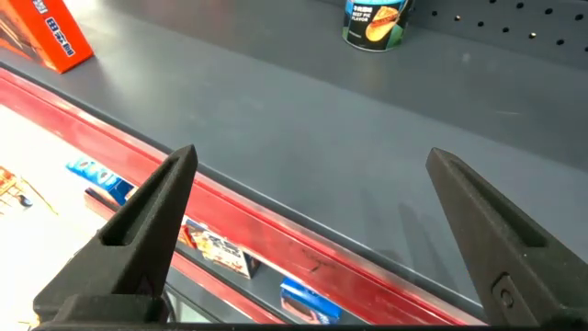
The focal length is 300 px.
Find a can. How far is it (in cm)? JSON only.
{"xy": [377, 17], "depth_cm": 29.5}
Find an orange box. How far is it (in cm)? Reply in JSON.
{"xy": [41, 35], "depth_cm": 23.7}
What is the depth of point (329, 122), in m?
0.24
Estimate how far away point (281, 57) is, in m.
0.29
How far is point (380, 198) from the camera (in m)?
0.20
